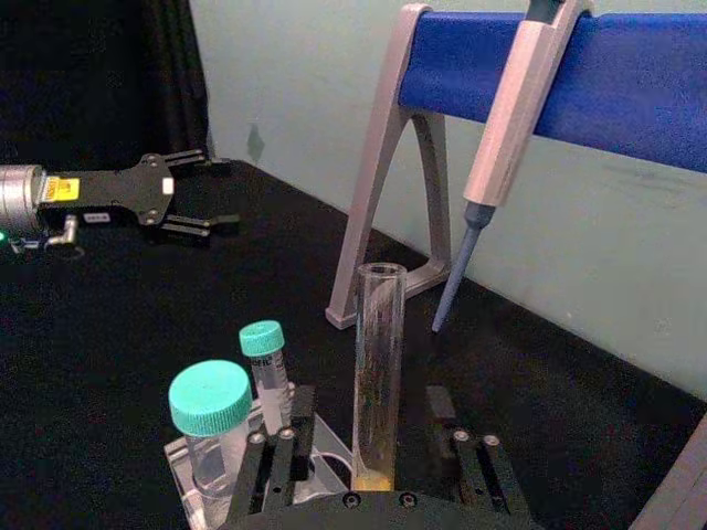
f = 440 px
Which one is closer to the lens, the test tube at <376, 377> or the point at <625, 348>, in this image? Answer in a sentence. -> Out of the test tube at <376, 377> and the point at <625, 348>, closest to the camera is the test tube at <376, 377>.
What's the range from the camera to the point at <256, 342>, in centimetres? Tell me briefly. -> The camera is separated from the point at <256, 342> by 21.3cm.
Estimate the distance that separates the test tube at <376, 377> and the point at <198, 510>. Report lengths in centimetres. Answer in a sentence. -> As the crow flies, the test tube at <376, 377> to the point at <198, 510> is 12.4cm.
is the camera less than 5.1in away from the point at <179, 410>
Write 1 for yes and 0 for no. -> 0
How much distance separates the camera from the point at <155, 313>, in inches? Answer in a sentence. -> The camera sees the point at <155, 313> at a depth of 17.4in.
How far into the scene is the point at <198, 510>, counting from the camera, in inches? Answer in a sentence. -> Relative to the camera, the point at <198, 510> sits at a depth of 8.3in.
